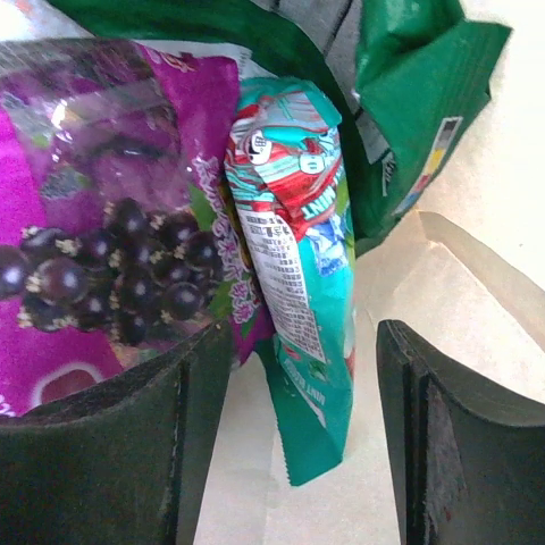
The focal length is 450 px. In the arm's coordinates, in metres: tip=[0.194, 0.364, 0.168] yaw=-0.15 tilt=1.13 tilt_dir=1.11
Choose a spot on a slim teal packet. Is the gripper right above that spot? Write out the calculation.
Slim teal packet: at (284, 161)
Going straight down, the gripper lands at: (246, 331)
Offset right in the image ~ -0.009 m (measured in the arm's xy plane; from this camera angle, the point appears right of the landing spot)
Offset up in the image ~ 0.055 m
Image right, in the arm's axes = (cos(yaw), sin(yaw)) = (cos(-0.15), sin(-0.15)) = (0.989, -0.149)
Image up, in the arm's axes = (-sin(yaw), cos(yaw)) = (0.149, 0.989)
Move = offset right * image right + offset up * image up = -0.009 * (0.989, -0.149) + 0.055 * (0.149, 0.989) = (-0.001, 0.056) m
Target = tip + move = (0.194, 0.364) + (-0.001, 0.056) = (0.193, 0.420) m
Distance to move = sqrt((-0.001)**2 + 0.056**2) = 0.056 m
Lined up (within 0.02 m)? 0.056 >= 0.02, so no
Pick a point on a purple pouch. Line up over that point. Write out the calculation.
Purple pouch: at (102, 243)
Going straight down, the gripper lands at: (246, 331)
Offset right in the image ~ -0.060 m
Offset up in the image ~ 0.024 m
Image right, in the arm's axes = (cos(yaw), sin(yaw)) = (cos(-0.15), sin(-0.15)) = (0.989, -0.149)
Image up, in the arm's axes = (-sin(yaw), cos(yaw)) = (0.149, 0.989)
Move = offset right * image right + offset up * image up = -0.060 * (0.989, -0.149) + 0.024 * (0.149, 0.989) = (-0.056, 0.033) m
Target = tip + move = (0.194, 0.364) + (-0.056, 0.033) = (0.138, 0.397) m
Distance to move = sqrt((-0.056)**2 + 0.033**2) = 0.065 m
Lined up before the move (within 0.02 m)? 0.065 >= 0.02, so no
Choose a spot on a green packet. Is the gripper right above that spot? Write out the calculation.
Green packet: at (404, 67)
Going straight down, the gripper lands at: (246, 331)
Offset right in the image ~ 0.015 m
Offset up in the image ~ 0.081 m
Image right, in the arm's axes = (cos(yaw), sin(yaw)) = (cos(-0.15), sin(-0.15)) = (0.989, -0.149)
Image up, in the arm's axes = (-sin(yaw), cos(yaw)) = (0.149, 0.989)
Move = offset right * image right + offset up * image up = 0.015 * (0.989, -0.149) + 0.081 * (0.149, 0.989) = (0.027, 0.078) m
Target = tip + move = (0.194, 0.364) + (0.027, 0.078) = (0.221, 0.442) m
Distance to move = sqrt(0.027**2 + 0.078**2) = 0.083 m
Lined up (within 0.02 m)? 0.083 >= 0.02, so no
